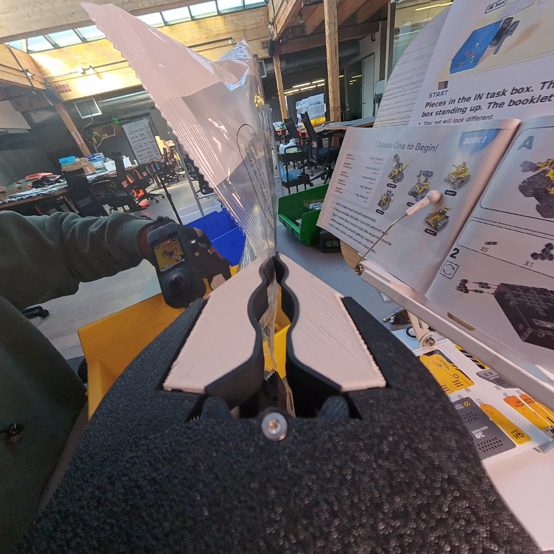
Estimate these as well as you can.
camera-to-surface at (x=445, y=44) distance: 18.9 centimetres
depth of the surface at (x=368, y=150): 26.2 centimetres
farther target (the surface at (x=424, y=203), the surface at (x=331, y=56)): the surface at (x=331, y=56)
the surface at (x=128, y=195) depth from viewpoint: 338.4 centimetres
